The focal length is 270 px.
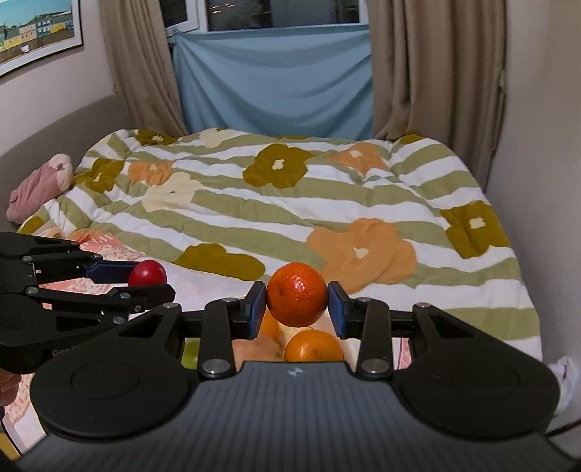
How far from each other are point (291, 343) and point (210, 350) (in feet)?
0.687

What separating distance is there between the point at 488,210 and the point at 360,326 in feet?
2.752

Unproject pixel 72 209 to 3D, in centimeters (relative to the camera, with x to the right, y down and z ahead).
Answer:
(-89.5, -5.6, 82.2)

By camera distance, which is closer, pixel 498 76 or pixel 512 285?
pixel 512 285

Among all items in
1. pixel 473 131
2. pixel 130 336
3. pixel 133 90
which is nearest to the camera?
pixel 130 336

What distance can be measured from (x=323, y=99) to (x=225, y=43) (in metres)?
0.645

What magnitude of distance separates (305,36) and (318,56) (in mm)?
125

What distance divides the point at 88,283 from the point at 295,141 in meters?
0.953

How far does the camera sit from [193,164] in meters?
1.069

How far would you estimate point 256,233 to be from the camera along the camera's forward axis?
2.373ft

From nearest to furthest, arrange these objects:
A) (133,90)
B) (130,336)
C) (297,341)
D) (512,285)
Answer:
(130,336) → (297,341) → (512,285) → (133,90)

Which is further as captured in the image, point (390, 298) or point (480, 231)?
point (480, 231)

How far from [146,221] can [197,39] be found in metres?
1.125

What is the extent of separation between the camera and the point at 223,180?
0.961 meters

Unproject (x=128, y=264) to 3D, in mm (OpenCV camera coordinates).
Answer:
(-130, 32, 183)

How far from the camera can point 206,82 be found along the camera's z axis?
1390 mm

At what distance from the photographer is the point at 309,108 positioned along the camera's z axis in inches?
53.51

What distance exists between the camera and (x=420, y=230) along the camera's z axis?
65.7 centimetres

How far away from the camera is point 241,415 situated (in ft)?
0.127

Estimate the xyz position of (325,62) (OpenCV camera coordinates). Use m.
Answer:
(0.161, -0.811, 1.195)

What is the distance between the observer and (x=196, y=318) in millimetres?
95

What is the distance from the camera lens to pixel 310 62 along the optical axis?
1214mm

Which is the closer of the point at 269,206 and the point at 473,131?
the point at 269,206
